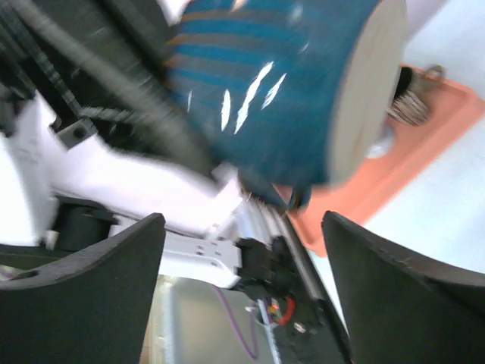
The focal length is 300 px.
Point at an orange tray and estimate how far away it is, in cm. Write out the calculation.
Position in the image: (381, 177)
Edges: (300, 238), (468, 88)
Apparent size = √((468 - 300)² + (238 - 88)²) = 225 px
True size ≈ 34.4 cm
Depth = focal length · true size / apparent size = 300 · 34.4 / 225 = 45.9 cm
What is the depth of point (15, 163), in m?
0.265
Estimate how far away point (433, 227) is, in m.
0.412
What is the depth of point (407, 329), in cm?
7.3
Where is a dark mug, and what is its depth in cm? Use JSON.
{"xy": [285, 83], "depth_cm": 9.1}
